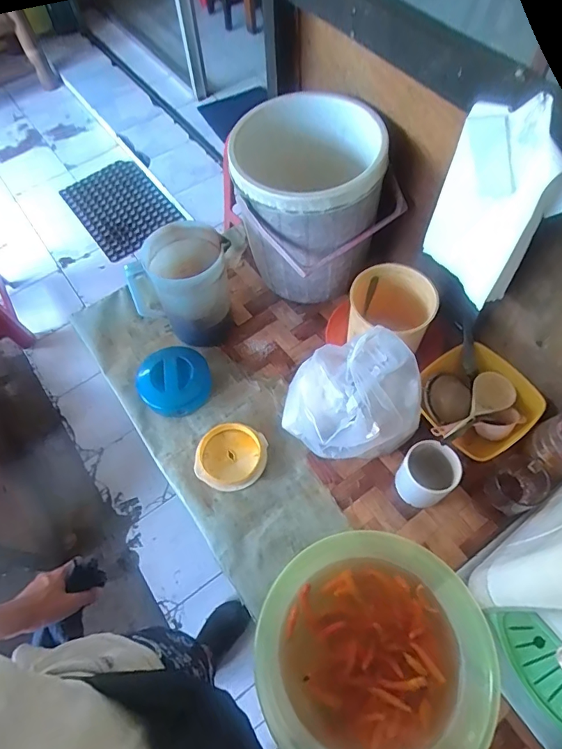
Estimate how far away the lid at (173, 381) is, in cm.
86.3
